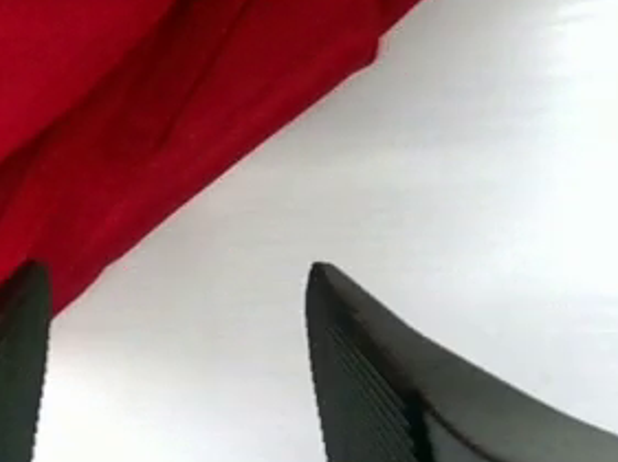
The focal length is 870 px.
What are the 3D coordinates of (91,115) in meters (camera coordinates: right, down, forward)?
(-0.046, -0.024, 0.178)

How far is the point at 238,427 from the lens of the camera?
24.7 cm

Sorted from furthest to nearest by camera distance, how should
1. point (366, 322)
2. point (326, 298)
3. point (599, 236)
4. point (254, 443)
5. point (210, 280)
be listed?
1. point (254, 443)
2. point (210, 280)
3. point (599, 236)
4. point (326, 298)
5. point (366, 322)

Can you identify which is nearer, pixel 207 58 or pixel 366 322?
pixel 366 322

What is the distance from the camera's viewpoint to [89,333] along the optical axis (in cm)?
23.7

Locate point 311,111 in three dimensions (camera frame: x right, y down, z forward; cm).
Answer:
(0.0, -2.6, 18.5)

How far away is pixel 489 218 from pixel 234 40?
68mm

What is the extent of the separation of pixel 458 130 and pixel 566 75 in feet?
0.076

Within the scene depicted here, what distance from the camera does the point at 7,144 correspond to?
17.2 centimetres

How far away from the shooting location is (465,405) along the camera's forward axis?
0.303 feet

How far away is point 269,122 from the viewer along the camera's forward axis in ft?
0.582

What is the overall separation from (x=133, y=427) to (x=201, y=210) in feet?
0.284

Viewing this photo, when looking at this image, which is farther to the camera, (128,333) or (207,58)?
(128,333)

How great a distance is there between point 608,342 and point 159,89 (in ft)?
0.378

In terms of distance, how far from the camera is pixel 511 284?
7.93 inches

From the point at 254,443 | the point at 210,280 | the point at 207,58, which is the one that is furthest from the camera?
the point at 254,443

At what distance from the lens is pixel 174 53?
6.73 inches

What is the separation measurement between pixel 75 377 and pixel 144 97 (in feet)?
0.349

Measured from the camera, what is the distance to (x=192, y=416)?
248mm

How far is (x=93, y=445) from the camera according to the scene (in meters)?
0.266

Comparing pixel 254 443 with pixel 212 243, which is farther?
pixel 254 443

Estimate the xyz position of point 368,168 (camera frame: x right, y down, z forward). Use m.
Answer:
(0.012, -0.014, 0.190)

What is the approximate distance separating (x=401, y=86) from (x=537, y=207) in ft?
0.129
